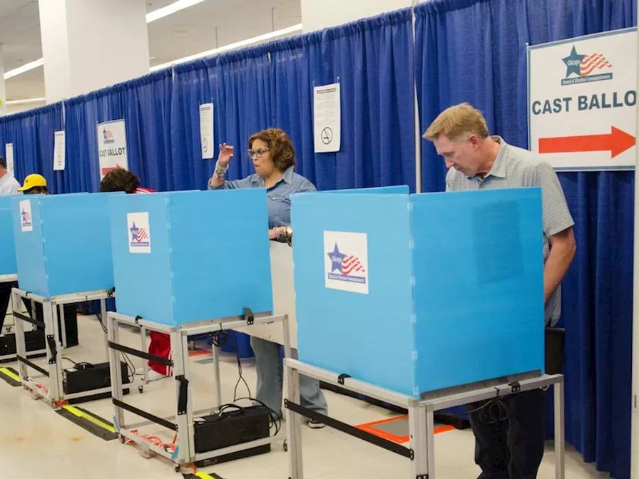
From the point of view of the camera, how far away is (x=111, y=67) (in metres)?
8.09

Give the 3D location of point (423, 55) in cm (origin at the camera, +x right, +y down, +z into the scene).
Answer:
(49, -86, 379)

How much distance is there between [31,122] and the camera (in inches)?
356

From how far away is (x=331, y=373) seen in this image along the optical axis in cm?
225

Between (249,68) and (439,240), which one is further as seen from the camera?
(249,68)

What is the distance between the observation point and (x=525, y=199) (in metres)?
2.17

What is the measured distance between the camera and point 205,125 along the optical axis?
224 inches

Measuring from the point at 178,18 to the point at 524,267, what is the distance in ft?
30.3

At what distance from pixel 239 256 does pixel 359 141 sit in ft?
3.85

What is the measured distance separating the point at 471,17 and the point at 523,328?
186cm

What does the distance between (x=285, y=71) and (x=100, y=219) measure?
1.39 m

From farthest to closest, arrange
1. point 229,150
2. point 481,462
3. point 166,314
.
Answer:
1. point 229,150
2. point 166,314
3. point 481,462

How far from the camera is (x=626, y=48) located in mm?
2938

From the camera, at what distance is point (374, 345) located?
2080mm

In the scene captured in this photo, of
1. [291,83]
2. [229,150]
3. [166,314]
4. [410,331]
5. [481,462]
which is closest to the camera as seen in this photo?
[410,331]

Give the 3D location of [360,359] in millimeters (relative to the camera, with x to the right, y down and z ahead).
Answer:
(108, 317, 2143)

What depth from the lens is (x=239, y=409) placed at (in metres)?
3.75

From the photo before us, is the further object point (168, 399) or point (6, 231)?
point (6, 231)

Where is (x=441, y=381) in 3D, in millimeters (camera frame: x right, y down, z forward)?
(304, 354, 2028)

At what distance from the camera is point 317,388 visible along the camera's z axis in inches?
149

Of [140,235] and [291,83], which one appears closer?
[140,235]

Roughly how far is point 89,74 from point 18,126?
2008 millimetres

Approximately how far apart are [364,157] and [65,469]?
6.93 feet
